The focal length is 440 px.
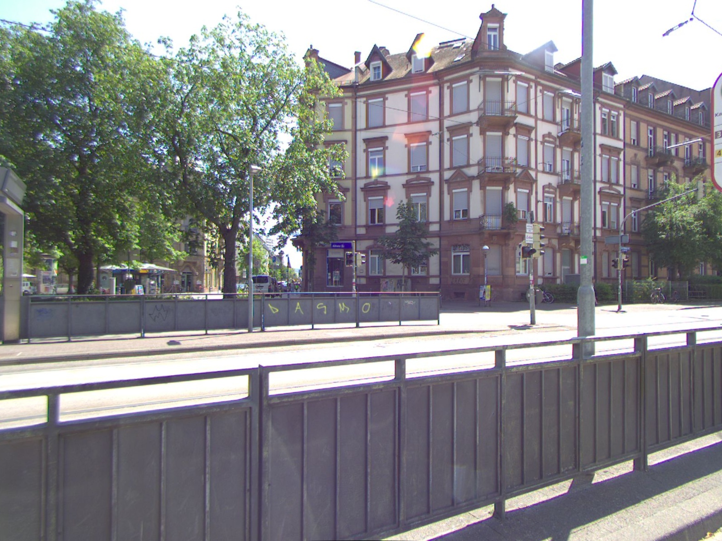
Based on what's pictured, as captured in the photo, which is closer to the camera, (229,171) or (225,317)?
(225,317)

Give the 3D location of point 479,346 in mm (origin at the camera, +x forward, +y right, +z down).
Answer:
(9602, 2570, 1585)

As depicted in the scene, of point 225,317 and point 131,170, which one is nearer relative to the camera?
point 225,317

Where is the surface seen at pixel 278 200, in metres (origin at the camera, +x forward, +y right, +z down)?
(21.16, -3.91, -3.18)

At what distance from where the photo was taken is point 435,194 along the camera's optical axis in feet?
105

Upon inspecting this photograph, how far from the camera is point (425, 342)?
1026 centimetres

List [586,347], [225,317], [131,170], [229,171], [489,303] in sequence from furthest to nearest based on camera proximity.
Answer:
[489,303] → [229,171] → [131,170] → [225,317] → [586,347]

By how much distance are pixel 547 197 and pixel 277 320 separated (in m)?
27.2

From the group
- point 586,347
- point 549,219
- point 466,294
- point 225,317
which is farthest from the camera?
point 549,219

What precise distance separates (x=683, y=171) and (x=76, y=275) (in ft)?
163

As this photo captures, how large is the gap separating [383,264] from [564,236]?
1329 cm

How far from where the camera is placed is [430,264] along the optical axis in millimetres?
32126

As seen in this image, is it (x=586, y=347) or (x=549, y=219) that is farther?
(x=549, y=219)

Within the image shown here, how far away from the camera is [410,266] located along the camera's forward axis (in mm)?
33279

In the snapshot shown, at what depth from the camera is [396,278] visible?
107 feet

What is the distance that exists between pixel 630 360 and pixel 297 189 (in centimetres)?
1307

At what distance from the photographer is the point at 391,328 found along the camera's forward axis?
38.3 feet

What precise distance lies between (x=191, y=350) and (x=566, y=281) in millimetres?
27201

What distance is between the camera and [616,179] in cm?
3648

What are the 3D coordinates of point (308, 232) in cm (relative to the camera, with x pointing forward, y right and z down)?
(3107, -365, -251)

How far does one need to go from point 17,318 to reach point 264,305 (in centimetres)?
522

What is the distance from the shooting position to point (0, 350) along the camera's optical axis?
25.9 feet

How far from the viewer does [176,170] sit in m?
18.5
